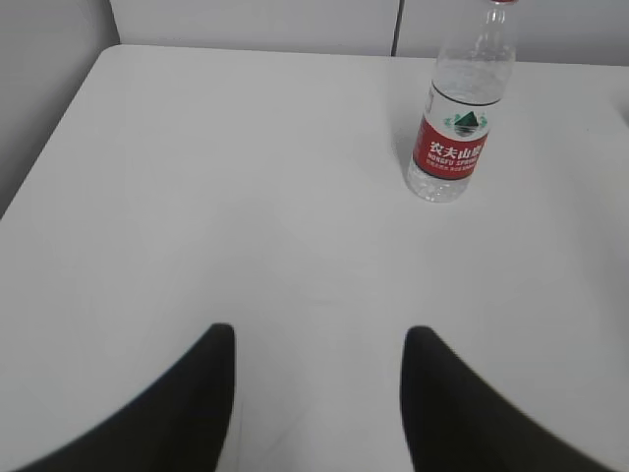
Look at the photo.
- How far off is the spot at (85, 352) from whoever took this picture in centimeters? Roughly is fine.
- 37 centimeters
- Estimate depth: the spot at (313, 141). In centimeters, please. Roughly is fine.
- 56 centimeters
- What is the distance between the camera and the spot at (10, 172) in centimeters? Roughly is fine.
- 53 centimeters
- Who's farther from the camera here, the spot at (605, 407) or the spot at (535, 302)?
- The spot at (535, 302)
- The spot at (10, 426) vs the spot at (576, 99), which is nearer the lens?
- The spot at (10, 426)
